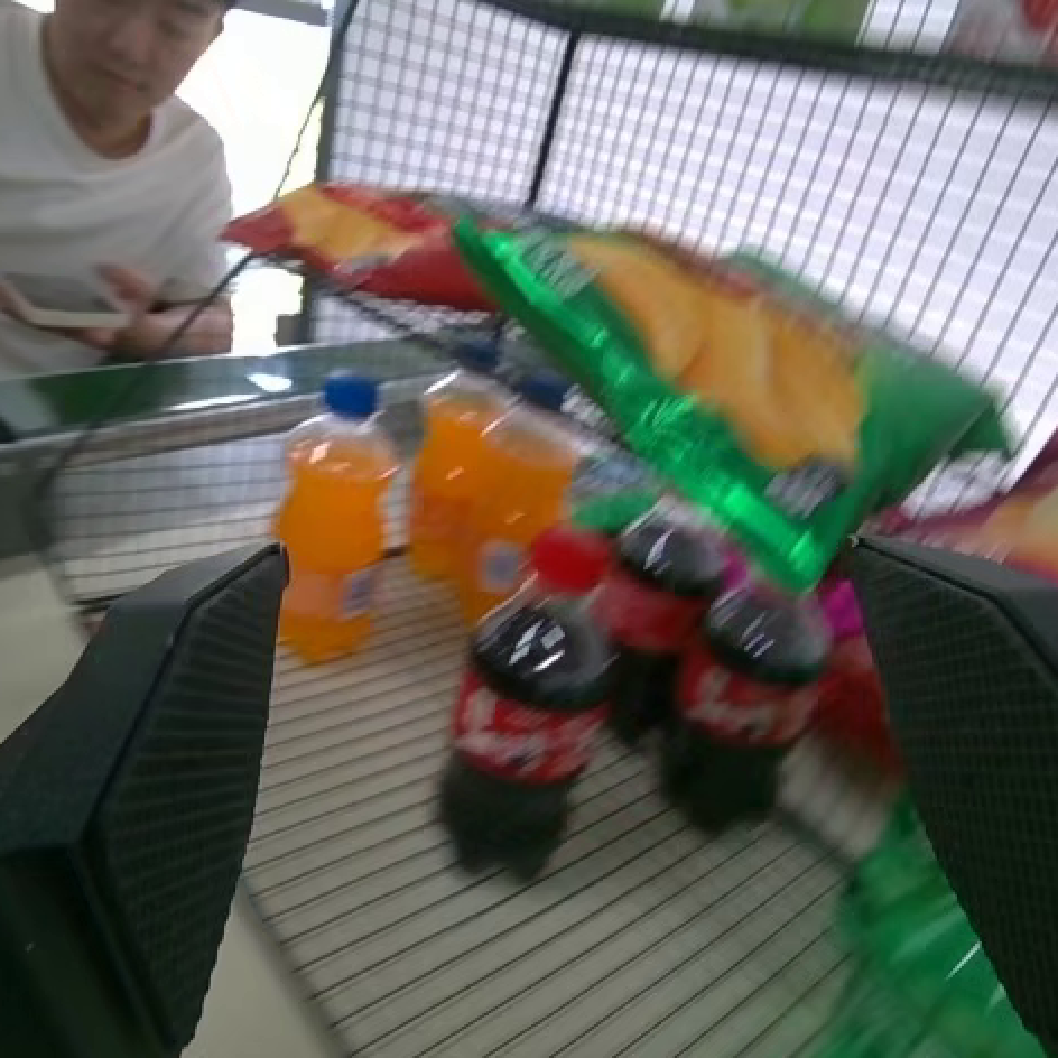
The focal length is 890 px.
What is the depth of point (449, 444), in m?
0.532
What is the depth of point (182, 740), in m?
0.070
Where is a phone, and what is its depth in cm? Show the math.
Position in the image: (50, 301)
Edge pixels: (12, 301), (119, 301)
Apparent size = 119 - 12 = 107 px
Real size ≈ 10.4 cm
Depth = focal length * real size / apparent size = 890 * 10.4 / 107 = 86.5 cm
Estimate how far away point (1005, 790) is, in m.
0.075
